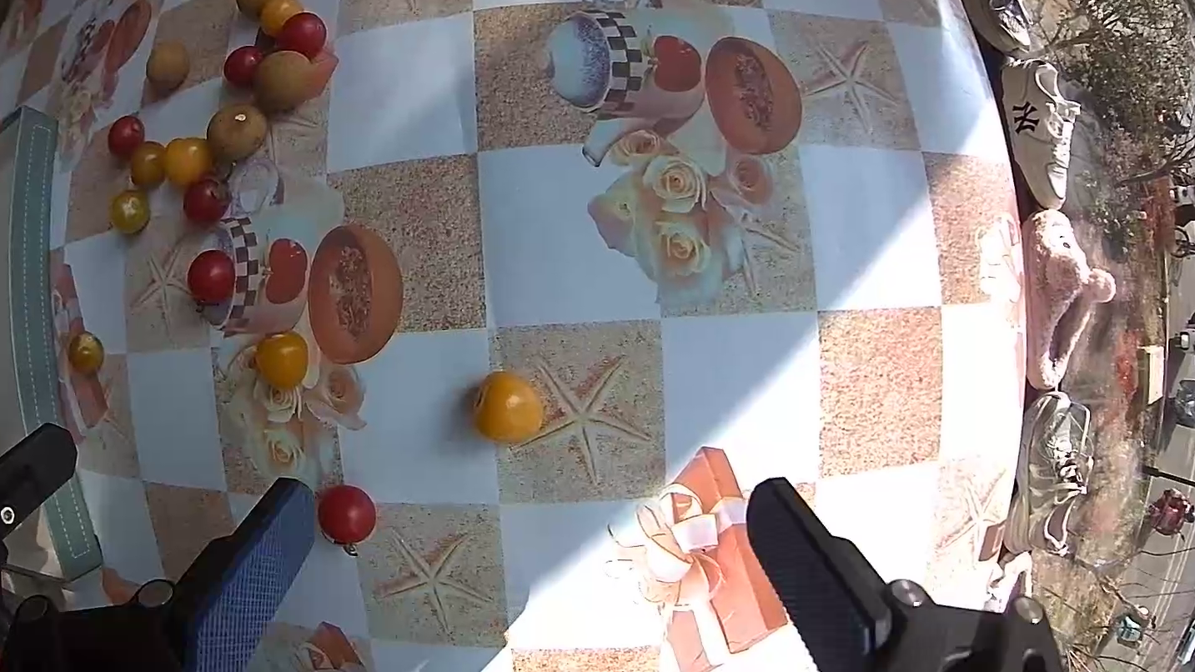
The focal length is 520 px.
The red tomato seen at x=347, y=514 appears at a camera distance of 174 millimeters.
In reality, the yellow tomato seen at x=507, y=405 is 24 millimeters wide.
